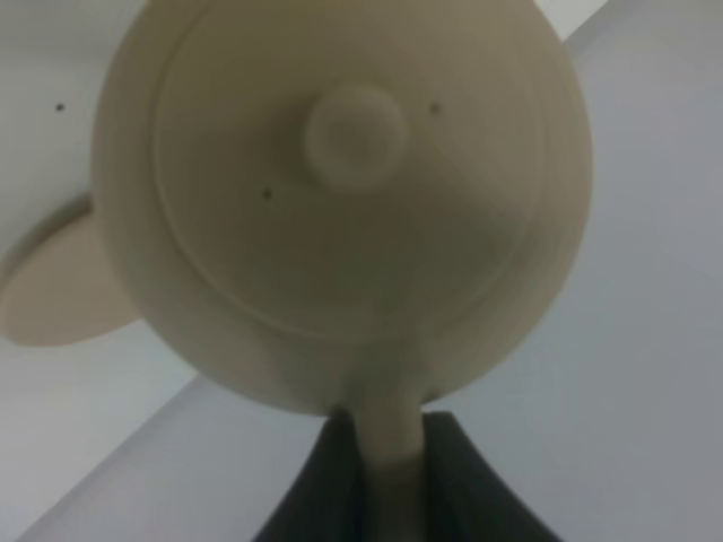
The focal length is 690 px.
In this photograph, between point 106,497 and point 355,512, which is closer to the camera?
point 355,512

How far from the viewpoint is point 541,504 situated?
18.62 inches

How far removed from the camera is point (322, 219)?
0.126 metres

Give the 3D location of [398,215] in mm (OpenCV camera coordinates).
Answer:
(6, -10, 126)

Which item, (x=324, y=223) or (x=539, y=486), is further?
(x=539, y=486)

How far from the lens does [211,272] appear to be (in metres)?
0.123

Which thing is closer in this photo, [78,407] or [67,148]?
[67,148]

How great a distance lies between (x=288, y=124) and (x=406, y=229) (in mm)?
28

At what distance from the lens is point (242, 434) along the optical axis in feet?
1.784

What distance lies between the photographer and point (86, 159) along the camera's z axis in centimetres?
23.4

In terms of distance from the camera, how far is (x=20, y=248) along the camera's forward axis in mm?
250

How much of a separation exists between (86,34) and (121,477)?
45.6 cm

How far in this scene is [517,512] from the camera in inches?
3.35

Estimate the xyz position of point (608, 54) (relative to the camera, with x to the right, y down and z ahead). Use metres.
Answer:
(0.166, -0.148, 0.474)

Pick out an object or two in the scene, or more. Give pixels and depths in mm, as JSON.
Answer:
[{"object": "knobbed lid", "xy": [345, 198], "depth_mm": 126}]

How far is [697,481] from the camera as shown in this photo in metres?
0.437

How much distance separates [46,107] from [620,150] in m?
0.379

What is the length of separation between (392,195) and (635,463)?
0.392 metres
